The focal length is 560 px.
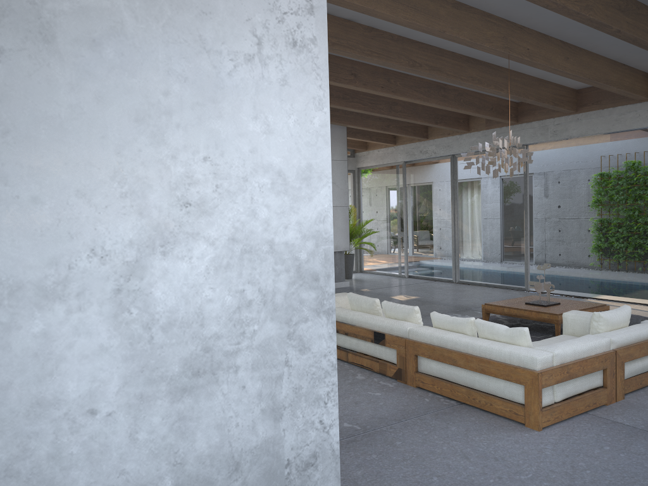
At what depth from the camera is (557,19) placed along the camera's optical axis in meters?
6.51

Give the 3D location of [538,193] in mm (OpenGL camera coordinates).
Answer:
(5731, 1329, -15014)

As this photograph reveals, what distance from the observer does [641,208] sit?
12578 millimetres

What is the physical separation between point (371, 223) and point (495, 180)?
13.0 ft

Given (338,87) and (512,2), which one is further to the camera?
(338,87)

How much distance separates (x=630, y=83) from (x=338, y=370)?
20.0 ft

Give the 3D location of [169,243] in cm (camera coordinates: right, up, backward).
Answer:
(-43, 0, -156)

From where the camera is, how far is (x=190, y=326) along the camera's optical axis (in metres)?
1.60

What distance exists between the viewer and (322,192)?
6.01ft

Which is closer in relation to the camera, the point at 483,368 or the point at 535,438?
the point at 535,438

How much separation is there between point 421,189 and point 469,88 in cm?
357

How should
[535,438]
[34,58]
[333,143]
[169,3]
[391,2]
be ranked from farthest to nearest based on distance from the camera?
[333,143]
[391,2]
[535,438]
[169,3]
[34,58]

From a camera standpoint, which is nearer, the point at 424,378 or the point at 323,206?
the point at 323,206

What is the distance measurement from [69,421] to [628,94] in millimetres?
8857

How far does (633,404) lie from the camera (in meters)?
4.42

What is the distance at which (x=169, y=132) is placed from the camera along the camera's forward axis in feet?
5.09

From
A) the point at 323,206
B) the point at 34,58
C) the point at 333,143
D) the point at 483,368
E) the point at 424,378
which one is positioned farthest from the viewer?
the point at 333,143

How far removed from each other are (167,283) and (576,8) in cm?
529

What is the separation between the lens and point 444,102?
30.5 ft

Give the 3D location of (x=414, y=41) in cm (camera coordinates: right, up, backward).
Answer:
(119, 264, -736)

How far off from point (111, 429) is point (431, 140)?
11480 millimetres

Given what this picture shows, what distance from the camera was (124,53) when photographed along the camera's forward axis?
1479mm

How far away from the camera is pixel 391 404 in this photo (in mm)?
4595
